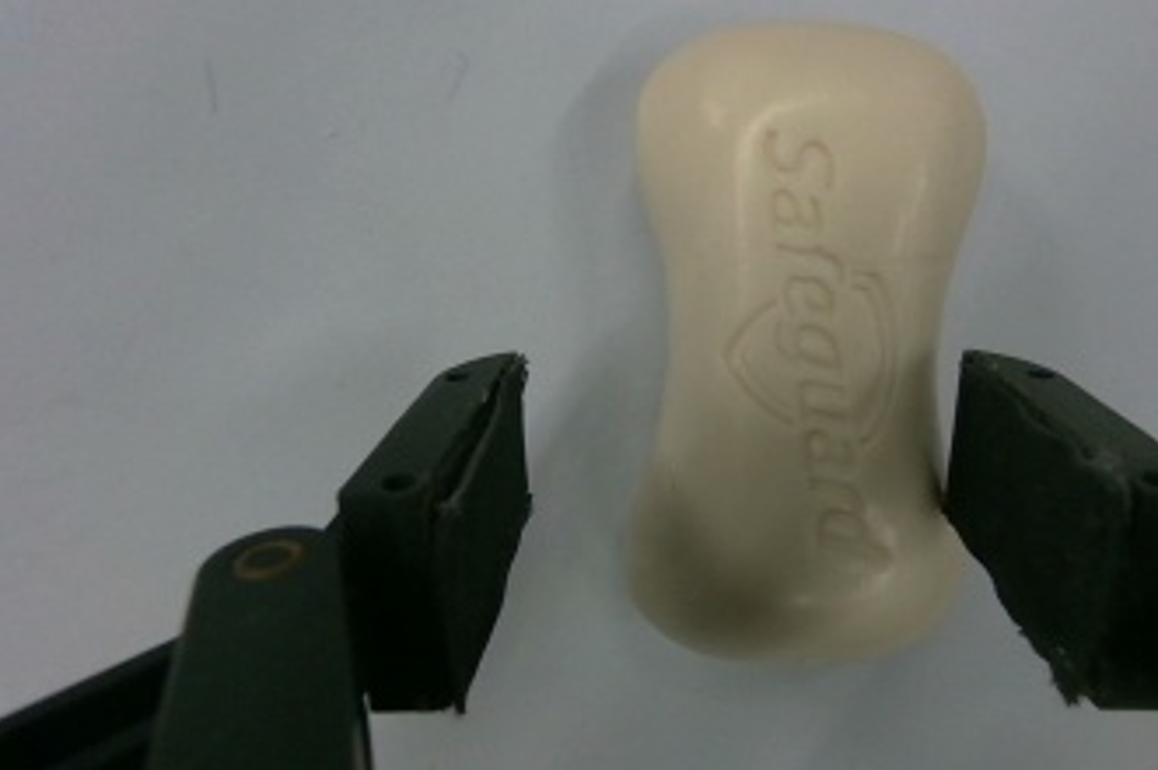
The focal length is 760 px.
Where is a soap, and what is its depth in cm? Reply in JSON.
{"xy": [809, 120], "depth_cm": 10.1}
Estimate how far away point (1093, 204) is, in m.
0.133
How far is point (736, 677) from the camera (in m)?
0.135
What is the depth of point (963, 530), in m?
0.093
